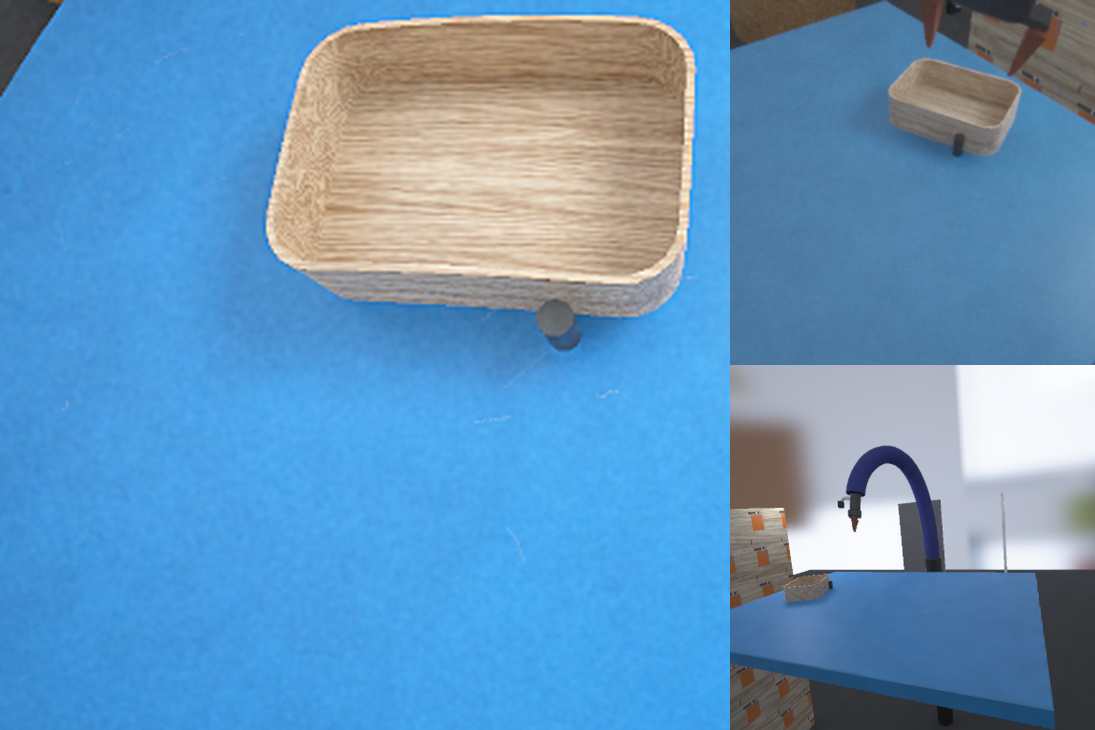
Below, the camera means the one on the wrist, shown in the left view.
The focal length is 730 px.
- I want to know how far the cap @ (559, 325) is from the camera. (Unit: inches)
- The depth is 10.8 in.
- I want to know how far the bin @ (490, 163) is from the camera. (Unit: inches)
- The depth is 13.0 in.
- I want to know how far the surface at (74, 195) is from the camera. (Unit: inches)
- The depth is 17.2 in.
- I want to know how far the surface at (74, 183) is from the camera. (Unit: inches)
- The depth is 17.3 in.
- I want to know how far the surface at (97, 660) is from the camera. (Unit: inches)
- The depth is 14.7 in.
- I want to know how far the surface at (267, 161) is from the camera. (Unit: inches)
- The depth is 15.0 in.
